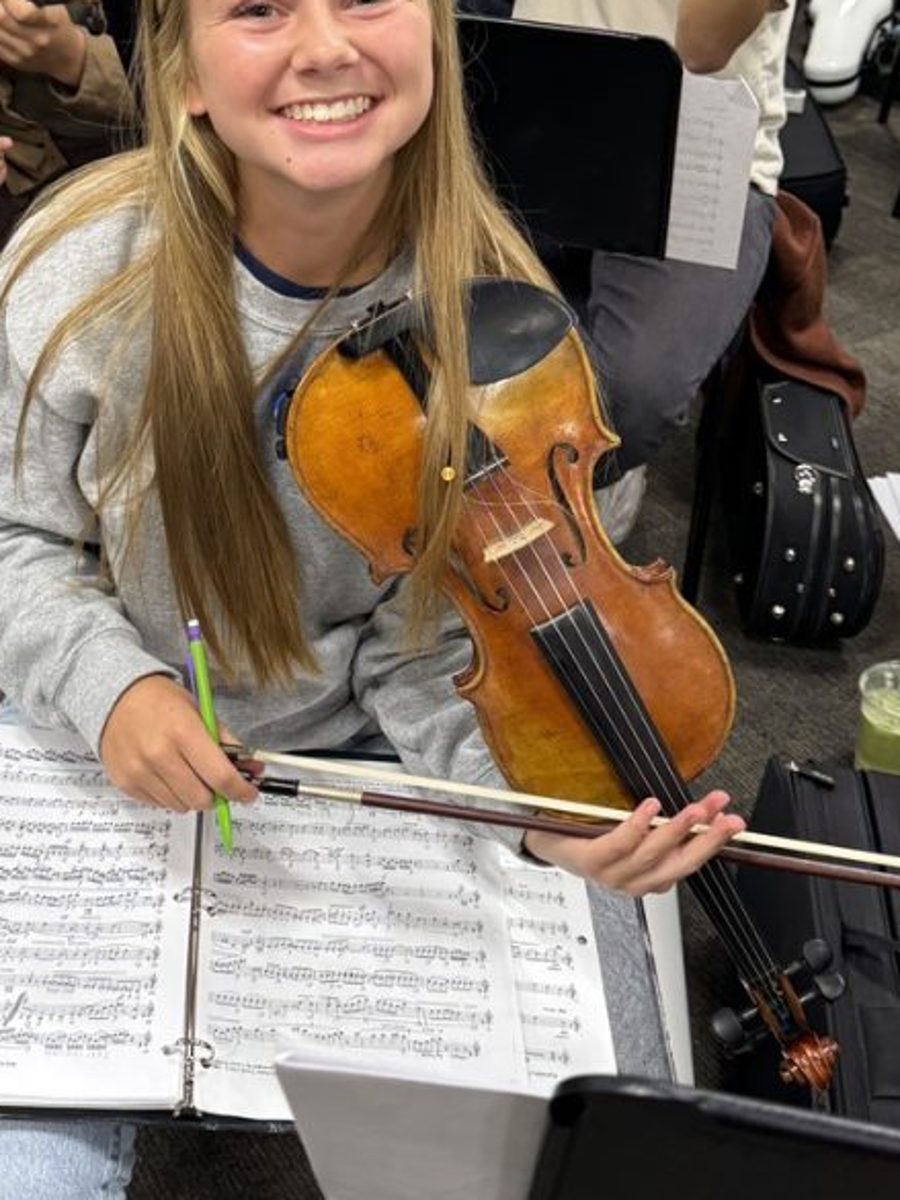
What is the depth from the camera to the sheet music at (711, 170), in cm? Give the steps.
Edges: (723, 77), (703, 267)
Actual size parallel to the image plane ≈ 21.4 cm
Size in the image = sqrt((723 - 703)^2 + (267 - 77)^2) = 191 px
Focal length ≈ 1710 px
Distance from the camera = focal length * actual size / size in the image = 1710 * 21.4 / 191 = 191.6 cm
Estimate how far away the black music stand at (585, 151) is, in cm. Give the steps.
Edges: (537, 25), (539, 257)
Actual size parallel to the image plane ≈ 25.3 cm
Size in the image = sqrt((539 - 537)^2 + (257 - 25)^2) = 232 px
Distance from the camera = focal length * actual size / size in the image = 1710 * 25.3 / 232 = 186.5 cm
